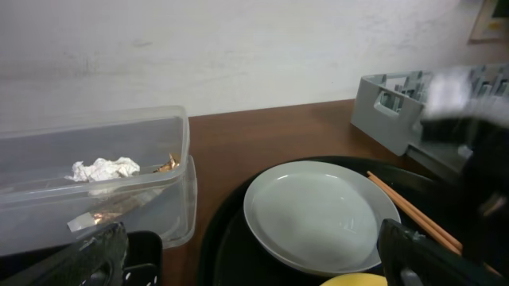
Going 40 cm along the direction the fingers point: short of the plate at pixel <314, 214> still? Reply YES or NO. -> NO
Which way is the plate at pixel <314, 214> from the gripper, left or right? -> The lateral correction needed for the plate at pixel <314, 214> is to the right.
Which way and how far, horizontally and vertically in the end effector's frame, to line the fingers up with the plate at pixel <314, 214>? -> Aligning the claw with the plate at pixel <314, 214> in the end effector's frame takes 7.7 cm right and 15.7 cm down.
